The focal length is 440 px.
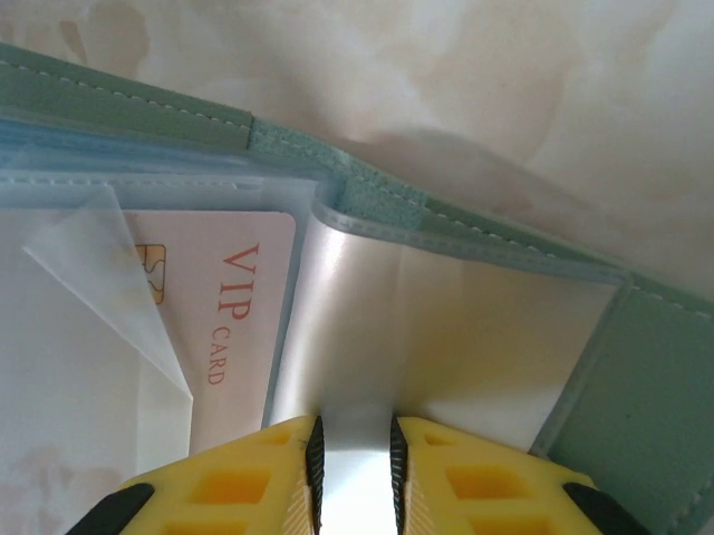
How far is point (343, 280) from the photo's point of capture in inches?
3.23

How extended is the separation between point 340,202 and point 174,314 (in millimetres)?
39

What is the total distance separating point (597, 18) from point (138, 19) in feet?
0.338

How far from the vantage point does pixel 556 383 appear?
0.244 ft

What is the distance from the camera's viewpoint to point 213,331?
3.57 inches

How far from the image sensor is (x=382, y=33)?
0.077 m

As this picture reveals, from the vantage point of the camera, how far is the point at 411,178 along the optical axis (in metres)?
0.081

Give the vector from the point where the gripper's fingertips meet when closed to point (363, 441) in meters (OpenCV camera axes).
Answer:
(0.001, 0.002, 0.003)

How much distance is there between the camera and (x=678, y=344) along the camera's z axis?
0.204 ft

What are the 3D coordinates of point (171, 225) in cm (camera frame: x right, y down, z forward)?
(-3.3, -0.8, 7.7)

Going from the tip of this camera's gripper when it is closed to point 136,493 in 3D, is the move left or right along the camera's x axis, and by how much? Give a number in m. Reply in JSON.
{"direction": "left", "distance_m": 0.032}

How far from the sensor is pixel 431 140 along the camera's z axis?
0.077 meters

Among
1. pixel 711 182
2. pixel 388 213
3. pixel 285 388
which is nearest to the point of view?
pixel 711 182

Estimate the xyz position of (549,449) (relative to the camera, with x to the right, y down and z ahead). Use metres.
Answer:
(0.034, 0.032, 0.078)

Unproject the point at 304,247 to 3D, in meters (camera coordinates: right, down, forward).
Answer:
(-0.011, -0.005, 0.088)

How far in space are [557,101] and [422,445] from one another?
0.196 ft

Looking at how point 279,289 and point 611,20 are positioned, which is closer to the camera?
point 611,20

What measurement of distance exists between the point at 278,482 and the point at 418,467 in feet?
0.072

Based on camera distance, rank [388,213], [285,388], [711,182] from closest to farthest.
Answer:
[711,182] < [388,213] < [285,388]

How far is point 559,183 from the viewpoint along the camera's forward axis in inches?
2.68

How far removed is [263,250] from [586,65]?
0.062m

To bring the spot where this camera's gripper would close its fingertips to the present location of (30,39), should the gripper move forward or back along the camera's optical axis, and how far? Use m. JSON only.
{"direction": "forward", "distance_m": 0.041}

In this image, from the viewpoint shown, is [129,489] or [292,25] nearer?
[129,489]

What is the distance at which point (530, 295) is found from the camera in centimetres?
7.2

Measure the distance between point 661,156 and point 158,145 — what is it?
79mm

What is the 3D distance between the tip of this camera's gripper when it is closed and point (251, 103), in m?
0.076
